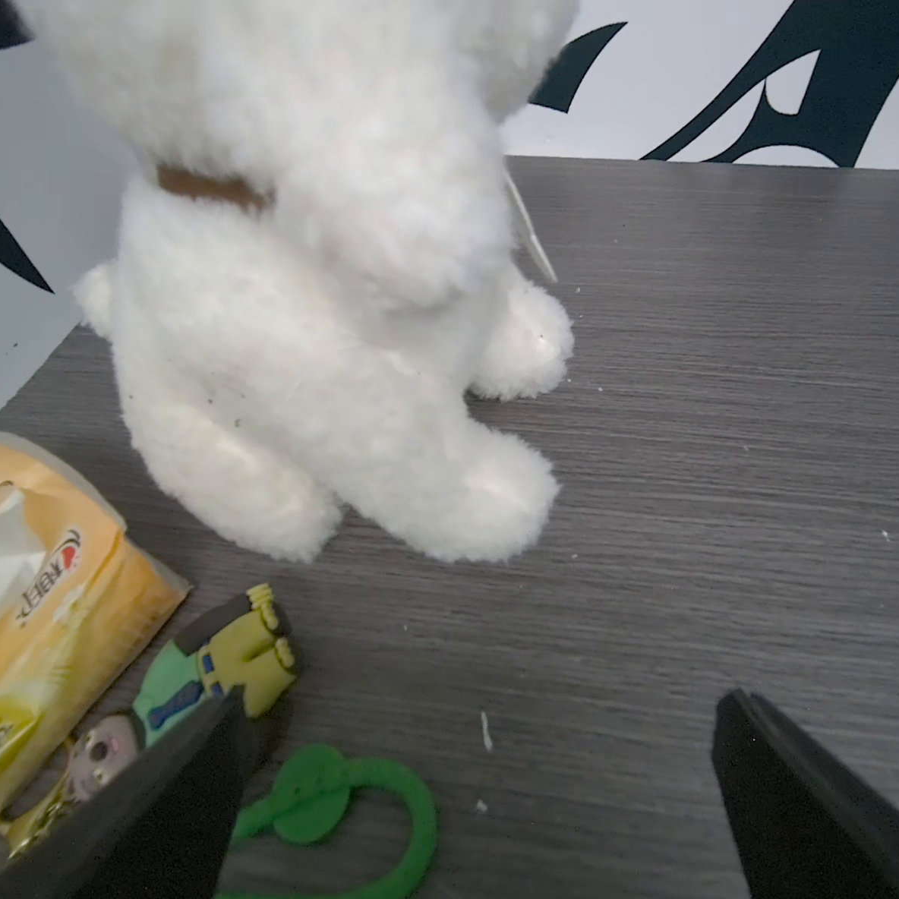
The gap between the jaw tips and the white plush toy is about 9.6 cm.
